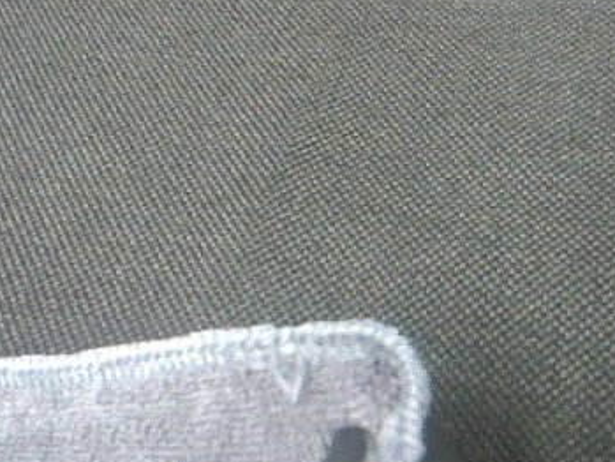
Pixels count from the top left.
(1) Could you estimate how far the surface at (367, 131) is from the camera in metres?
Solution: 0.186
(2) Tell me the distance between the camera and the surface at (305, 210). (Unit: metres)
Solution: 0.177
(3) How much distance separates the camera from the surface at (46, 150) in metres?
Solution: 0.198
(4) Quick one: depth of the surface at (29, 265) in metres?
Solution: 0.183
(5) the depth at the surface at (217, 342) in metres?
Solution: 0.160
(6) What's the camera's distance to the surface at (235, 131) in metres?
Solution: 0.192
